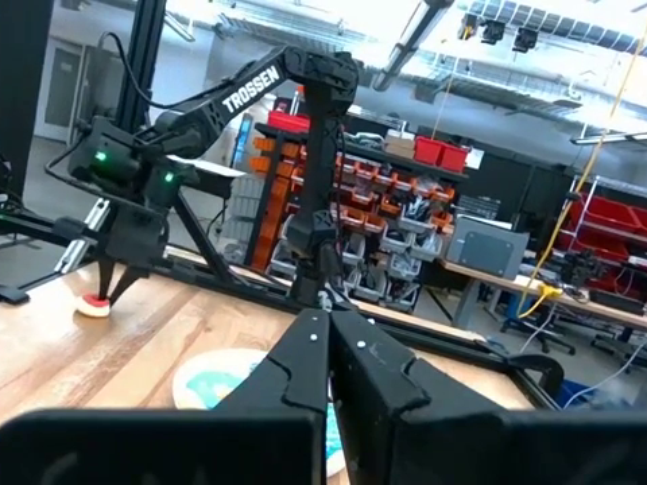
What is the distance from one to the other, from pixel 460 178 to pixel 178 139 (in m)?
1.987

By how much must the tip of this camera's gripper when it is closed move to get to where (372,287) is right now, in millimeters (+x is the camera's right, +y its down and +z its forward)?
(263, 229, 2315)

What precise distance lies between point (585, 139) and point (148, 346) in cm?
504.9

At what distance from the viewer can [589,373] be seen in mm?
3343

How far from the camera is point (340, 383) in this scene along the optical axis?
8.5 centimetres

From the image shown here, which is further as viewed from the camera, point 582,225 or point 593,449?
point 582,225

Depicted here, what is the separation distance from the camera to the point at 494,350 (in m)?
0.823

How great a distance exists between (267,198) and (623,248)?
3016 millimetres

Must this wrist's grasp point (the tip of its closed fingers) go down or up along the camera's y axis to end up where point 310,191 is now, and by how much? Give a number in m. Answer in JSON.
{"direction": "up", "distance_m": 0.099}

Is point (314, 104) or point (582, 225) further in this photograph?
point (582, 225)

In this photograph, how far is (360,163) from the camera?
2390 mm

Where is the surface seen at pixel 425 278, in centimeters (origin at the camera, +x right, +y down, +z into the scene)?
(56.0, 20.0, 248.9)

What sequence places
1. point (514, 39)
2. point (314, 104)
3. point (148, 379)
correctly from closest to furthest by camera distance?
point (148, 379) → point (314, 104) → point (514, 39)

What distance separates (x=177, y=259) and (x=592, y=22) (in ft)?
13.345

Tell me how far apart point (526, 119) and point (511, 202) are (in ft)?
4.179

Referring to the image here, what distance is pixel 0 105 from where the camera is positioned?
8.097 feet

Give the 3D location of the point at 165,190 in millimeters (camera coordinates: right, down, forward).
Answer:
(-196, -64, 523)

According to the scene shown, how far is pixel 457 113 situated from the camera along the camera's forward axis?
4.719 metres

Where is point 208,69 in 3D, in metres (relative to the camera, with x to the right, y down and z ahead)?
(-1.275, -1.909, 4.694)

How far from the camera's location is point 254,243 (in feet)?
8.722

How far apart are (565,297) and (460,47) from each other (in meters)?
2.954

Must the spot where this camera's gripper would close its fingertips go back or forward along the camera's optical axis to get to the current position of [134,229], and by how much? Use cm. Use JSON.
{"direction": "forward", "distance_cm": 38.7}

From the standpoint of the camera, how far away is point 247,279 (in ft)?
2.609

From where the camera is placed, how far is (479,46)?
169.93 inches

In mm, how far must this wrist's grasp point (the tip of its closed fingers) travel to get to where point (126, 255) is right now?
450

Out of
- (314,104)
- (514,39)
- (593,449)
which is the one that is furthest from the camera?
(514,39)

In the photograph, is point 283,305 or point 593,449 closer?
point 593,449
